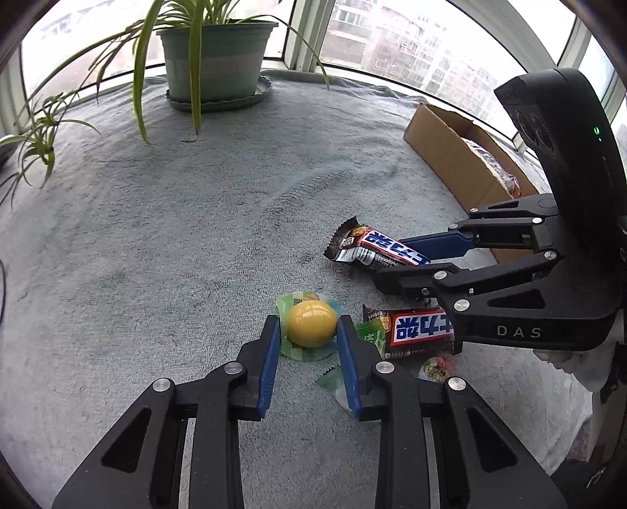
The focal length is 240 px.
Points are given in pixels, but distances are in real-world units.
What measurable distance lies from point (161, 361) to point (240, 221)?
4.14 inches

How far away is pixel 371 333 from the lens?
126 millimetres

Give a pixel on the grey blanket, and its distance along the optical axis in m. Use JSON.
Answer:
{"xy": [195, 234], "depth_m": 0.149}

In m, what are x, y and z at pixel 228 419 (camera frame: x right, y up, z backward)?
(-0.023, -0.045, -0.055)

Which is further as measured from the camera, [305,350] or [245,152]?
[245,152]

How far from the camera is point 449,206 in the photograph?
231 mm

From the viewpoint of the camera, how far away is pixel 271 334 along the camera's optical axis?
10.0 centimetres

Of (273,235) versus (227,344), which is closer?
(227,344)

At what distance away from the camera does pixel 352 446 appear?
0.102 meters

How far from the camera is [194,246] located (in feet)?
0.474

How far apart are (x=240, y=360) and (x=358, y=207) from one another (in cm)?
15.3

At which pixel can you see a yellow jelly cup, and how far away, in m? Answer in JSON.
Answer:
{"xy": [312, 323], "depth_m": 0.118}

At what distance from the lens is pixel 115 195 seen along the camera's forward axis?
149 millimetres

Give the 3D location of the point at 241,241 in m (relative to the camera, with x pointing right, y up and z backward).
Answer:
(-0.044, 0.012, -0.153)

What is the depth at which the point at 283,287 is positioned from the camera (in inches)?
5.66

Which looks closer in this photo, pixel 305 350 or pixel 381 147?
pixel 305 350

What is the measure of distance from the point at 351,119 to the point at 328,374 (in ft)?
1.012

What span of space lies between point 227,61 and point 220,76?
0.021m

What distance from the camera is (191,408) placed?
63 millimetres
